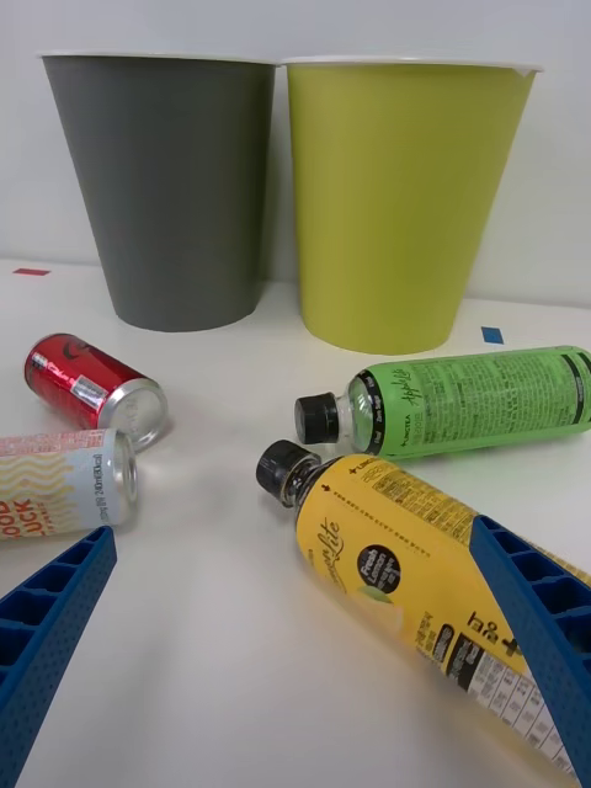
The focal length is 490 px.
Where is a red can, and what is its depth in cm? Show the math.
Location: (86, 387)
Endpoints: (77, 424), (114, 359)
Apparent span = sqrt((114 - 77)^2 + (424 - 359)^2) = 75 px
True span: about 4.9 cm
Distance from the camera = focal length * true span / apparent span = 490 * 4.9 / 75 = 32.0 cm
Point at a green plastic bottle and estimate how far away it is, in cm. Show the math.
Location: (458, 403)
Endpoints: (440, 359), (448, 451)
Apparent span = sqrt((448 - 440)^2 + (451 - 359)^2) = 92 px
True span: about 5.9 cm
Distance from the camera = focal length * true span / apparent span = 490 * 5.9 / 92 = 31.4 cm
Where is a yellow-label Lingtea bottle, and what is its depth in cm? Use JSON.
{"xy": [409, 557], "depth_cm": 19.0}
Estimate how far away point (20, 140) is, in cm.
57.1
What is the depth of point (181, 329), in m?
0.484
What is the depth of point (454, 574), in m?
0.181
